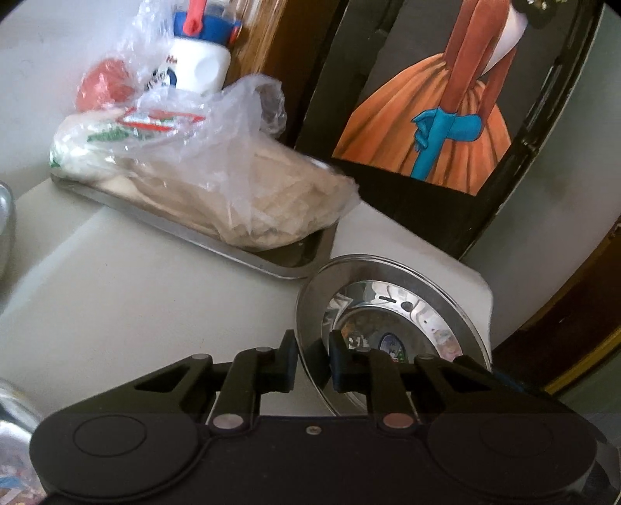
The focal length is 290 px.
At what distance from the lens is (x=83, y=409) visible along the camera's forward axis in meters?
0.051

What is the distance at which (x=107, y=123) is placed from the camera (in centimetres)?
18.5

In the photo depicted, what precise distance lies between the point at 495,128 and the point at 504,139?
0.273ft

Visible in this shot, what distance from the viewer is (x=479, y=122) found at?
678 millimetres

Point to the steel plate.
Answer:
(392, 310)

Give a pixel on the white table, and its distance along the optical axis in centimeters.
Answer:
(116, 295), 16.7 centimeters

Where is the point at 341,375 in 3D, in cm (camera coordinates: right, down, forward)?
(1.0, 3.8, 9.7)

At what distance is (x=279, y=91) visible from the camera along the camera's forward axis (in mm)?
269

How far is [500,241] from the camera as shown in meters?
1.225

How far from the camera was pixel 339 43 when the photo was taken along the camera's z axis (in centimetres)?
45.1

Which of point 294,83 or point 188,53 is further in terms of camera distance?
point 294,83

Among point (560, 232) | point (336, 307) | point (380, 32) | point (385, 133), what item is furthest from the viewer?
point (560, 232)

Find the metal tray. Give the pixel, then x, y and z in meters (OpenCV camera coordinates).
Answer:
[271,267], at (-0.031, 0.000, 0.218)

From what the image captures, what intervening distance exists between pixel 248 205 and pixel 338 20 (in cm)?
48.9

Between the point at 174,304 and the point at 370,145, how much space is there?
0.644m

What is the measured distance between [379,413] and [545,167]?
149.7 cm

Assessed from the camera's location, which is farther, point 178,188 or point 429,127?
point 429,127

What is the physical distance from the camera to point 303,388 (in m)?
0.166

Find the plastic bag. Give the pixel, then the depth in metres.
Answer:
(241, 186), 0.208 metres

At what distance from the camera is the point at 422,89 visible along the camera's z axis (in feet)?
1.879

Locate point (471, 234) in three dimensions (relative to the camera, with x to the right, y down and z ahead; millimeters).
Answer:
(707, -149, 1148)
